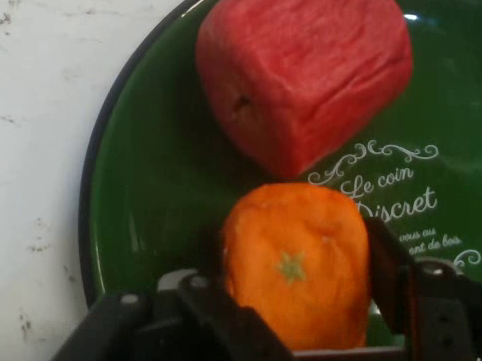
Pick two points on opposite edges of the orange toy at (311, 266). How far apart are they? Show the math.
Actual size ≈ 3.9 cm
Opposite edges: (224, 268), (368, 265)
Size in pixels = √((368 − 224)² + (268 − 265)²) = 144 px
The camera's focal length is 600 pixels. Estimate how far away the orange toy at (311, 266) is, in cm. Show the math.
Distance = focal length × actual size ÷ size in pixels = 600 × 3.9 ÷ 144 = 16.2 cm
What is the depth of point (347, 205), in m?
0.177
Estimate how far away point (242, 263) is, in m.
0.168
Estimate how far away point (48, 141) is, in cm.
25.8
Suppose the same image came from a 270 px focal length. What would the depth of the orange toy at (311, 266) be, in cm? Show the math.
Distance = focal length × actual size ÷ size in pixels = 270 × 3.9 ÷ 144 = 7.3 cm
